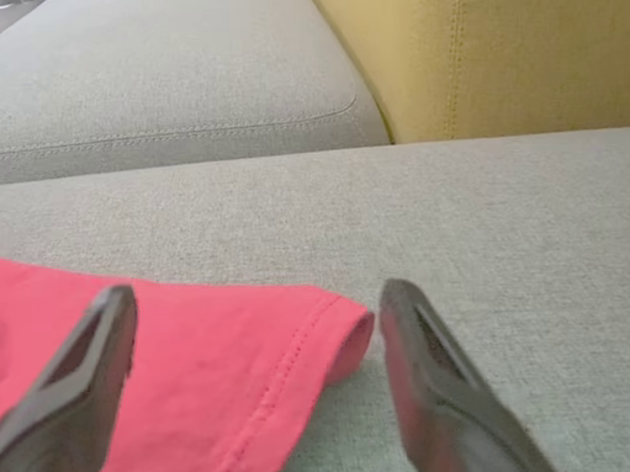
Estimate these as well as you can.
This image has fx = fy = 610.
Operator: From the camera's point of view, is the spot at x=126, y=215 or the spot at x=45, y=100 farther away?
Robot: the spot at x=45, y=100
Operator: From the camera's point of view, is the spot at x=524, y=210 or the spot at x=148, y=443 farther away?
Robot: the spot at x=524, y=210
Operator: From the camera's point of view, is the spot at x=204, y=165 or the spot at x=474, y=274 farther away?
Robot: the spot at x=204, y=165
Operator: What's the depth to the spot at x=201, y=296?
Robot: 8.7 inches
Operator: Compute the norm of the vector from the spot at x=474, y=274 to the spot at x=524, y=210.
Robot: 2.7 inches
